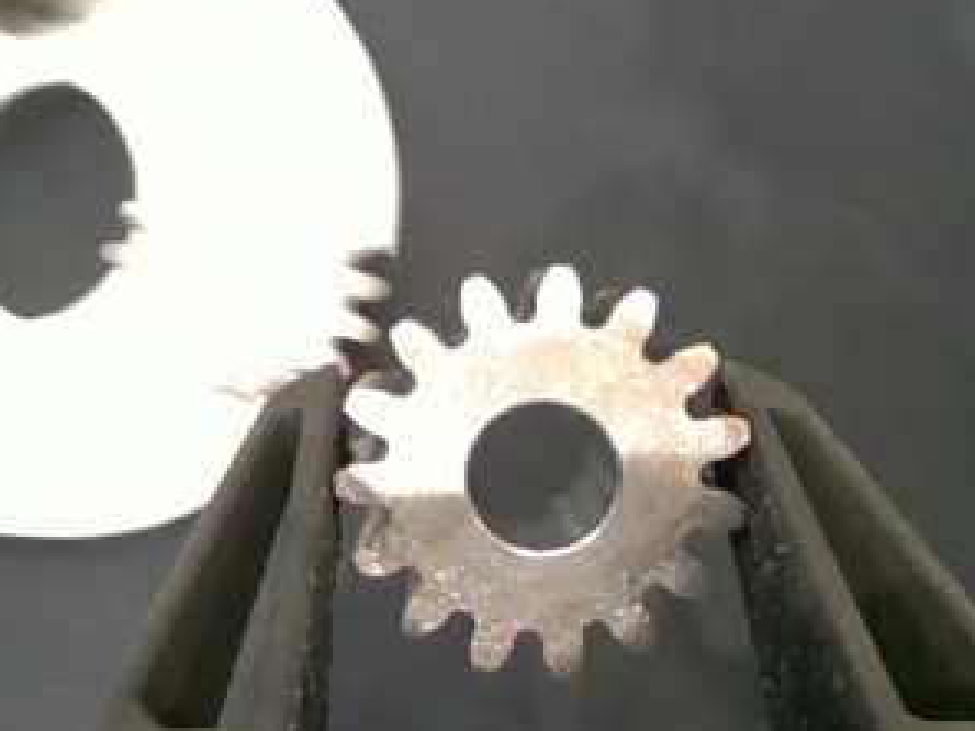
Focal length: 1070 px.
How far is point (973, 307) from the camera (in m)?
0.209
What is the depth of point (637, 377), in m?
0.107
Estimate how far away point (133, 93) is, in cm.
21.9
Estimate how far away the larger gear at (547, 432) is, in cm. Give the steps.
True size ≈ 3.7 cm
Opposite edges: (524, 632), (567, 269)
Size in pixels = √((567 - 524)² + (632 - 269)²) = 366 px
Depth = focal length · true size / size in pixels = 1070 · 3.7 / 366 = 10.8 cm
